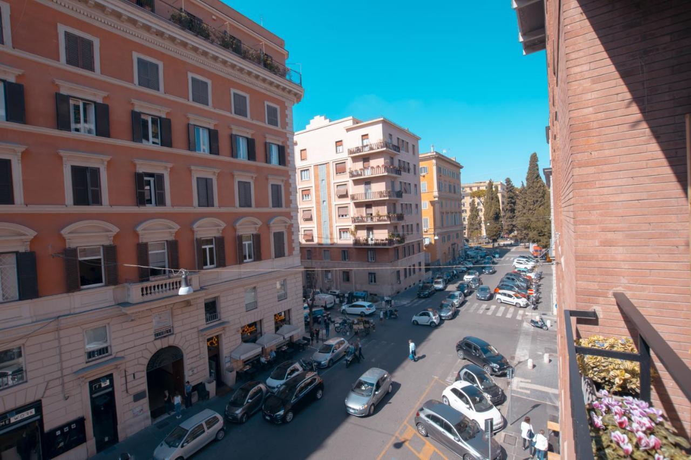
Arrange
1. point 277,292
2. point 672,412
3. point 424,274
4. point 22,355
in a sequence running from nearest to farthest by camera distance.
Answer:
point 672,412
point 22,355
point 277,292
point 424,274

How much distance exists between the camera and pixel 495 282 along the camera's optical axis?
42.1 metres

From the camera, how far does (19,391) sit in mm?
11641

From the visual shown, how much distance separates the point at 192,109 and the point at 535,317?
29.2 meters

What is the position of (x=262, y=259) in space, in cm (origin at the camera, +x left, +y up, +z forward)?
(536, -189, 2131)

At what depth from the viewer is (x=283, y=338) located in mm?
21188

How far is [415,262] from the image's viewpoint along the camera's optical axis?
1758 inches

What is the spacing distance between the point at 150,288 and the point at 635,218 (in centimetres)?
1686

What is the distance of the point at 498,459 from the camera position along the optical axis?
11492 millimetres

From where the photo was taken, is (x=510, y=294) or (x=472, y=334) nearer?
(x=472, y=334)

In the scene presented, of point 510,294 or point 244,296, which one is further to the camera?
point 510,294

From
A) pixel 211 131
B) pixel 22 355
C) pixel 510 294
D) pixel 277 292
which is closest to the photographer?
pixel 22 355

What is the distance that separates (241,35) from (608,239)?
23700 mm

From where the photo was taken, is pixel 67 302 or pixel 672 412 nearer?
pixel 672 412

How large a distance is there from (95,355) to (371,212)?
2931 cm

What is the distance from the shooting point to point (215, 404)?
54.7ft

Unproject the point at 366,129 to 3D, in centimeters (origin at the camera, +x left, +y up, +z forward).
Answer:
(-250, 1180, 3869)

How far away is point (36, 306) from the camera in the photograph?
12.1 m

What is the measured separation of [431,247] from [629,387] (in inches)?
2019

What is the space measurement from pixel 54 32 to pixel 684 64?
61.6 feet

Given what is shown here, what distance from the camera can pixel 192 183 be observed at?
17719mm

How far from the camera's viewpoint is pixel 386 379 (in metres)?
16.4

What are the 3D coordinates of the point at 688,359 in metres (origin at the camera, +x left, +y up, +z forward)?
(-3.99, -1.51, 3.83)
